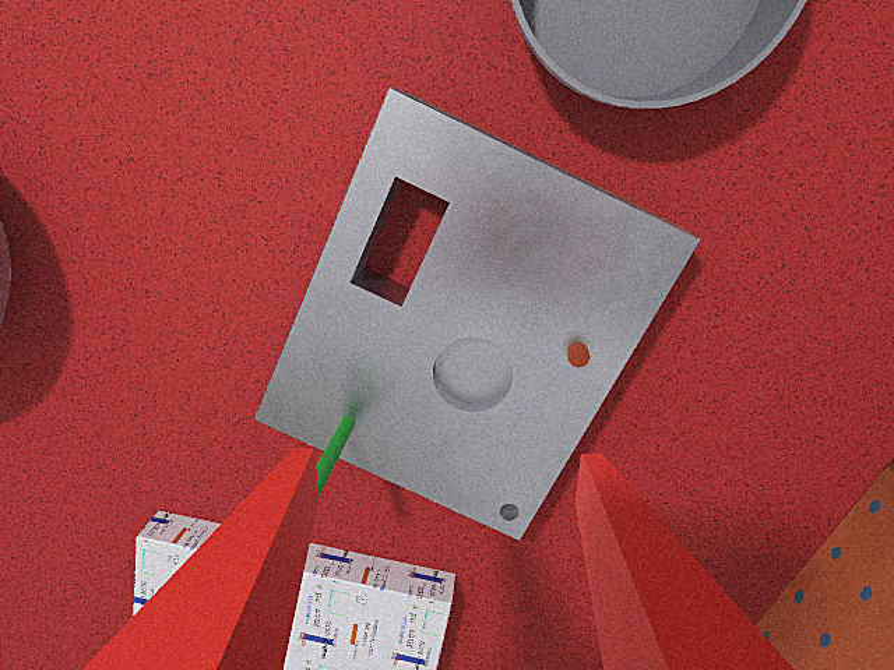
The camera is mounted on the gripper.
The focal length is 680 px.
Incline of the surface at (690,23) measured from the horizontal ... 0 deg
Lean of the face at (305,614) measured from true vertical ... 90 deg
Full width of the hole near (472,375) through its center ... 36 millimeters
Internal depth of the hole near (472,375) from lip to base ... 9 millimeters
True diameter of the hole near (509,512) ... 9 millimeters
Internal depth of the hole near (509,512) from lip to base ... 9 millimeters
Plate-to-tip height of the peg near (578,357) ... 7 millimeters
